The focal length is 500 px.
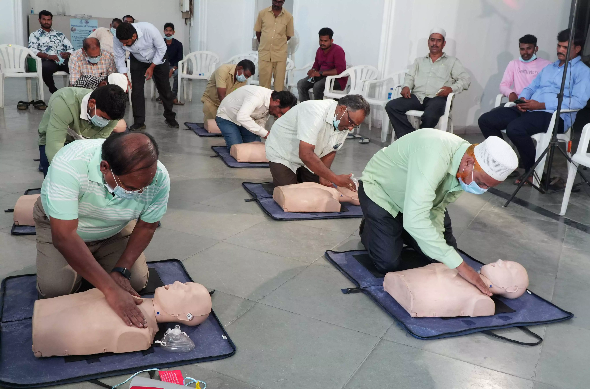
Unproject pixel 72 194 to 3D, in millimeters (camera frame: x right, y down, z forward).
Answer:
(-859, 0, 1949)

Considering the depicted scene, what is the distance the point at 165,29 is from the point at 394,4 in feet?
14.3

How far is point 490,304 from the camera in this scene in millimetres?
2508

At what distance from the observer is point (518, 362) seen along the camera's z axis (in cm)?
221

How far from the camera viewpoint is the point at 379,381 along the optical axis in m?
2.02

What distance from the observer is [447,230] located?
3.11 meters

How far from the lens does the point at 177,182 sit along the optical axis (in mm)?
4375

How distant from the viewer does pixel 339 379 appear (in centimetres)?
200

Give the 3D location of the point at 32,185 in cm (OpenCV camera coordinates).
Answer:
(-206, -7, 395)

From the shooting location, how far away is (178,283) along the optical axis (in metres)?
2.23

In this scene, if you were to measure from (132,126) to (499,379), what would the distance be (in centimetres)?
527

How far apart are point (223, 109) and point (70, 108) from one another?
235cm

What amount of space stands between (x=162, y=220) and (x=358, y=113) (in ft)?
5.06

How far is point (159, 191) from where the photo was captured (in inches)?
87.4

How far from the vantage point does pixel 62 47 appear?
8047 mm

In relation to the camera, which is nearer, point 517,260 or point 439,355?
point 439,355

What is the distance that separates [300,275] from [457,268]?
856mm

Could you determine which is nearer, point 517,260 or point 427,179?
point 427,179

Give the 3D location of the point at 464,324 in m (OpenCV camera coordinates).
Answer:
(0.82, 0.63, 2.45)

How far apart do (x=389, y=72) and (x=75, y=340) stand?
611 cm

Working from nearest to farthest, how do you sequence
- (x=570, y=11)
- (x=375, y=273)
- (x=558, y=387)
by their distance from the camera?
(x=558, y=387)
(x=375, y=273)
(x=570, y=11)

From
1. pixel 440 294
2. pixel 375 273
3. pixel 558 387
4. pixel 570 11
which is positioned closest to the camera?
pixel 558 387

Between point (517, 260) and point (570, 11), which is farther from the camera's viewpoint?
point (570, 11)
